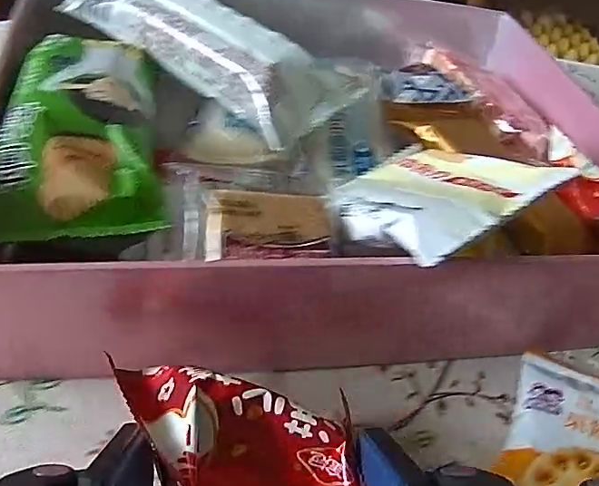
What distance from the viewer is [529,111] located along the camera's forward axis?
29.9cm

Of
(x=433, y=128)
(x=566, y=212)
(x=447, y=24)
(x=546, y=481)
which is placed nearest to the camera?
(x=546, y=481)

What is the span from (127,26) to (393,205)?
0.459 ft

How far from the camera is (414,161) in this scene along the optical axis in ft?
0.75

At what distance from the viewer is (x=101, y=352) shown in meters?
0.17

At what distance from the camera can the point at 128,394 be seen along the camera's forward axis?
13.8cm

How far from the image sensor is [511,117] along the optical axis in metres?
0.28

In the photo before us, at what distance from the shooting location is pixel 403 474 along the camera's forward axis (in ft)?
0.35

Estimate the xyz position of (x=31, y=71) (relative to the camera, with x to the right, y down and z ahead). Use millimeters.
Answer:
(-93, -62, 219)

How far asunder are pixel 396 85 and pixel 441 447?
16.1 cm

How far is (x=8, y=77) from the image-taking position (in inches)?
8.77

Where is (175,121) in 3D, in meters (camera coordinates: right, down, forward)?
(-0.045, -0.045, 0.240)

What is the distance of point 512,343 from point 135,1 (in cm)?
19.2

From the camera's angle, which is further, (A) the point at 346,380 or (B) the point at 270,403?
(A) the point at 346,380

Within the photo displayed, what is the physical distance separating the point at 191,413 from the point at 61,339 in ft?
0.18

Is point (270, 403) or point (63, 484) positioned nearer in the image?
point (63, 484)

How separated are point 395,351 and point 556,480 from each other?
0.06 metres

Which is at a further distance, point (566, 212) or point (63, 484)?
point (566, 212)

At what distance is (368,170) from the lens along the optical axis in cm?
24.5

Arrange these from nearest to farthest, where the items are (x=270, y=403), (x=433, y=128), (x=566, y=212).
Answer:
(x=270, y=403) < (x=566, y=212) < (x=433, y=128)

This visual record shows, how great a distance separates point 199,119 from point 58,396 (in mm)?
115

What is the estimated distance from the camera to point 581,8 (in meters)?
1.40

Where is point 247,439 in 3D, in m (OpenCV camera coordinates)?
(-0.011, 0.042, 0.139)
